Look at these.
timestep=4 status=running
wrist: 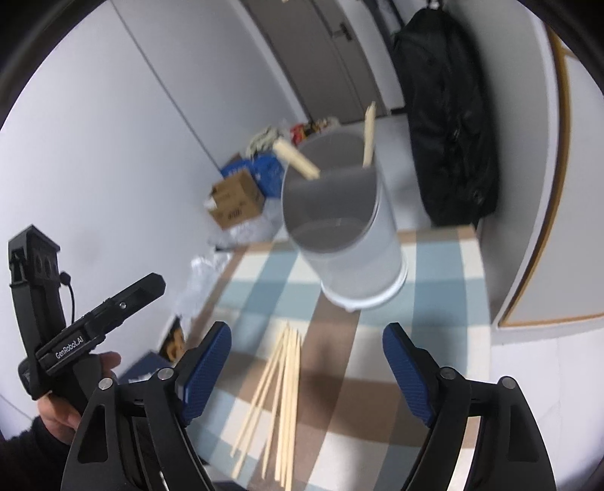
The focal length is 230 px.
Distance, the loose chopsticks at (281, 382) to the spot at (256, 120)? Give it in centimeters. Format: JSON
{"value_cm": 188.3}
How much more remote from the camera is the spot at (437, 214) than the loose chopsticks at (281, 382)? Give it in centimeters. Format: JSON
{"value_cm": 18.8}
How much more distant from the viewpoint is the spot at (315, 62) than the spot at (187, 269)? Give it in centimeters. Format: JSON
{"value_cm": 55.3}
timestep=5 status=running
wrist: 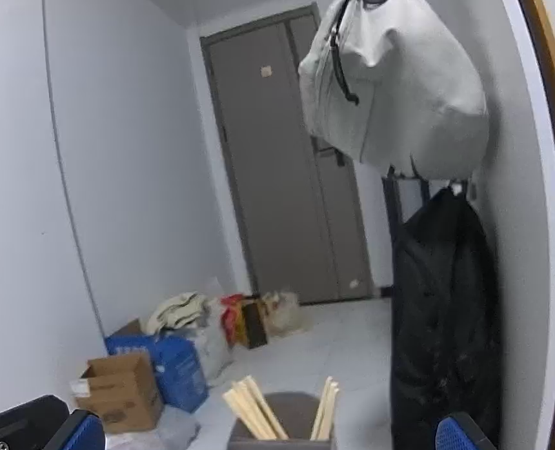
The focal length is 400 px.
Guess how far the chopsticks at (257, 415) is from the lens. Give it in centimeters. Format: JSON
{"value_cm": 35.8}
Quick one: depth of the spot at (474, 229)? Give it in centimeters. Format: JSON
{"value_cm": 46.2}
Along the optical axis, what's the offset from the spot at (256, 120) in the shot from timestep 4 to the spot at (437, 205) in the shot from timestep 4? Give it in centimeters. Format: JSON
{"value_cm": -116.8}
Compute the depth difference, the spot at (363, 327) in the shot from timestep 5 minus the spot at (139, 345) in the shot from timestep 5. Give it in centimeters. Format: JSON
{"value_cm": 65.9}
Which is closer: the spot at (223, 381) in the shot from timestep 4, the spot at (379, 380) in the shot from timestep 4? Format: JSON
{"value": "spot at (379, 380) in the shot from timestep 4"}
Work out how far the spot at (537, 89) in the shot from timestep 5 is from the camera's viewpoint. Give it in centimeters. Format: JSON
{"value_cm": 25.9}
